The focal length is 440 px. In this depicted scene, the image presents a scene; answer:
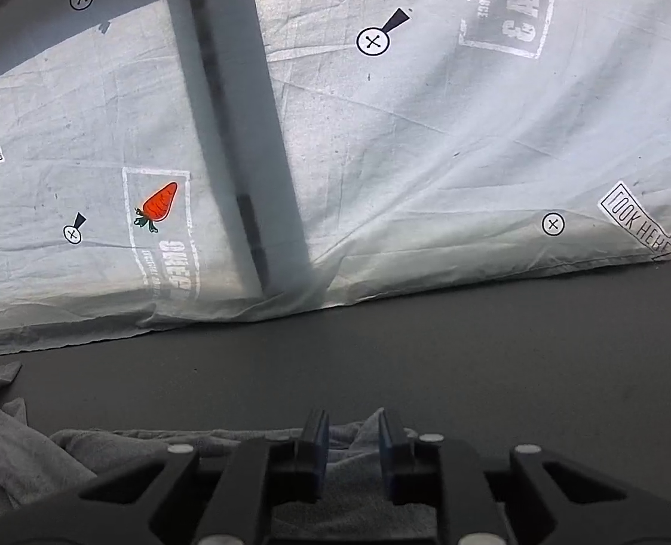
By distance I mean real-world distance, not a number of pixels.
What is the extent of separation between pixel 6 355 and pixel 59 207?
259 millimetres

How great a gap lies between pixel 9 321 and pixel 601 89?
2.735 feet

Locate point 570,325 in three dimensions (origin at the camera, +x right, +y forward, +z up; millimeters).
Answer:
(226, 385, -48)

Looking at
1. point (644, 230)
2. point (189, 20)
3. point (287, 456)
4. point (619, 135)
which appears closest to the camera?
point (287, 456)

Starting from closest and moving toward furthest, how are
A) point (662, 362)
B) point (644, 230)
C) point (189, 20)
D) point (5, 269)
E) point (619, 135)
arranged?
point (662, 362) → point (189, 20) → point (619, 135) → point (644, 230) → point (5, 269)

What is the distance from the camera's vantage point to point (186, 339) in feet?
1.57

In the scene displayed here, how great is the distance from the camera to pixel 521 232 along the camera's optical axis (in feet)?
1.55

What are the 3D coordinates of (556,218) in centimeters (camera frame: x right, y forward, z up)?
(25.3, 46.6, 6.6)

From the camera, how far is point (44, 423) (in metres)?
0.39

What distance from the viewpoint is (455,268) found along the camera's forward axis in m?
0.47

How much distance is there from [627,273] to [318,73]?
0.40 metres

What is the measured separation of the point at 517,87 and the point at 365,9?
15.9cm

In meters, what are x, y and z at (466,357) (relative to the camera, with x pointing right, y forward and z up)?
(0.116, 0.376, -0.074)

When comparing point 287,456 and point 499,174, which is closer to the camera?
point 287,456

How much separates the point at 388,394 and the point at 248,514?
0.30 m

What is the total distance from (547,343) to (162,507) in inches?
14.99

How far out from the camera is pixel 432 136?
0.41m

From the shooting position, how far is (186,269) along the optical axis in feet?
1.65

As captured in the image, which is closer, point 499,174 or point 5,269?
point 499,174

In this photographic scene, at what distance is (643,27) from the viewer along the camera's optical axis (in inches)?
12.74

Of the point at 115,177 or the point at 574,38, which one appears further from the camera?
the point at 115,177

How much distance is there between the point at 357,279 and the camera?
0.48m

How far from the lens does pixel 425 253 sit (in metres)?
0.48
